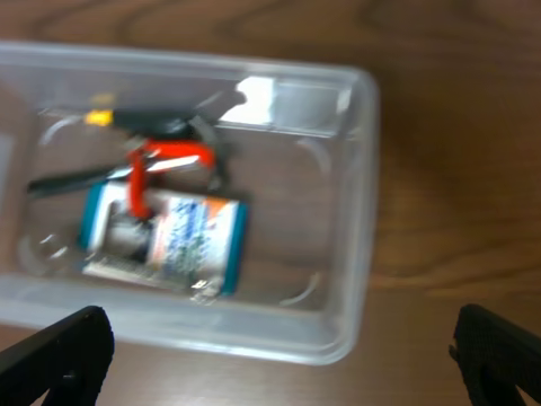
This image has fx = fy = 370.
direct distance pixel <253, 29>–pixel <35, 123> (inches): 9.1
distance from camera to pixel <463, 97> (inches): 12.8
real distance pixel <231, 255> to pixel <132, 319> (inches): 3.8
